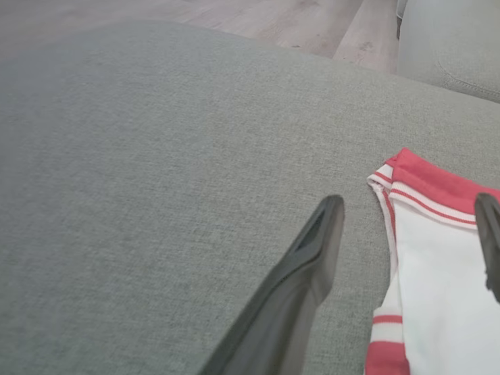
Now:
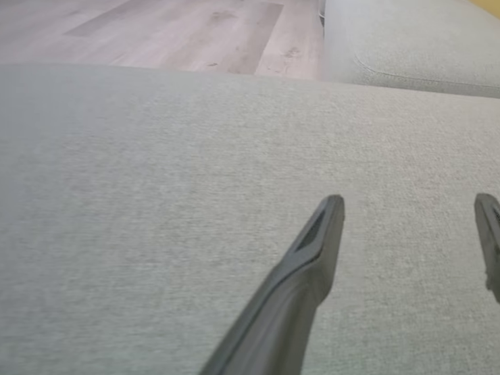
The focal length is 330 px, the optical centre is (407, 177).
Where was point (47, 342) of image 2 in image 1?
[244, 234]
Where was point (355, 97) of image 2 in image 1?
[447, 99]
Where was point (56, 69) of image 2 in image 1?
[211, 34]
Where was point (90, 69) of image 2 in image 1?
[237, 39]
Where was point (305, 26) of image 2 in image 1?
[380, 22]
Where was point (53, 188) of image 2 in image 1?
[233, 128]
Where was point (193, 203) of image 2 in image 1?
[334, 160]
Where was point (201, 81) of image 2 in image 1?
[324, 64]
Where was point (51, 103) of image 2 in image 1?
[215, 61]
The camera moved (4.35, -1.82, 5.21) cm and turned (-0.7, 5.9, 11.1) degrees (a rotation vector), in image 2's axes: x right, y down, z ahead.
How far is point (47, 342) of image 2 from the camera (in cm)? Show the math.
In image 1: (244, 234)
Lens distortion: too large to triangulate
Depth by eye ~ 12.5 cm
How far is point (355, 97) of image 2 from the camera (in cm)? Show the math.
In image 1: (447, 99)
Lens distortion: small
Corrected for the turn = (447, 99) rotated by (0.7, -5.9, -11.1) degrees = (397, 92)
Shift in x = 397 - 355 = 42 px
Pixels from centre = 397 - 407 = -10 px
Depth = (focal length * move right - pixels from centre * move ahead) / shift = (330 * 4.35 - (-10) * 5.21) / 42 = (1435.5 - (-52.1)) / 42 = 1487.6 / 42 = 35.4 cm
